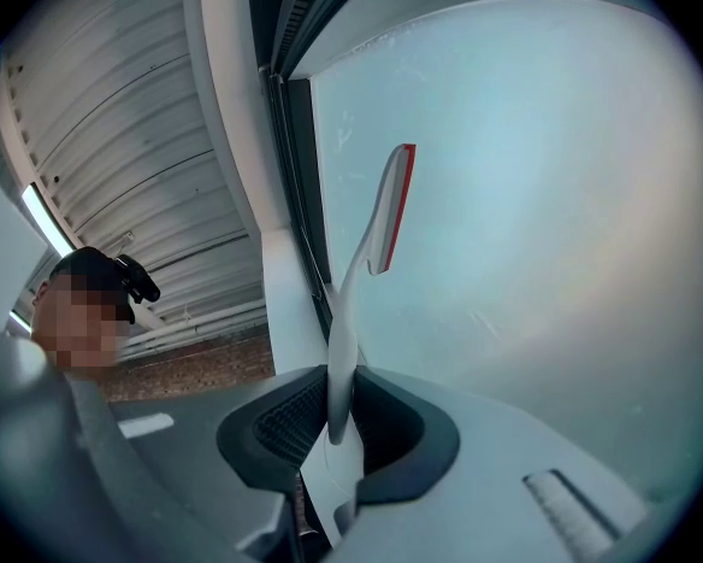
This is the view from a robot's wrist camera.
### distance camera point (279, 130)
(A) 0.324 meters
(B) 0.636 meters
(C) 0.084 meters
(D) 0.165 meters
A

### Point (364, 359) or point (249, 261), farther from camera?
(A) point (364, 359)
(B) point (249, 261)
B

### How far back from the lens is point (270, 157)?
(A) 0.960 meters
(B) 1.682 meters
A

### How far back from the lens is point (266, 215)?
(A) 1.734 meters
(B) 1.234 meters
(C) 0.625 meters
(D) 0.879 meters
B

### What is the distance between point (249, 261) and point (270, 157), measured point to point?
(A) 1.077 meters
(B) 0.709 meters
A

### Camera distance of point (320, 305)?
(A) 0.533 meters
(B) 1.246 meters
(C) 1.906 meters
(D) 0.815 meters
D

### Guess how far point (267, 228) is from the lens.
(A) 2.474 meters
(B) 0.698 meters
(C) 1.314 meters
(D) 4.658 meters
C

### distance point (320, 305) and point (279, 130)
(A) 1.656 meters
(B) 0.667 meters
(C) 1.051 meters
B

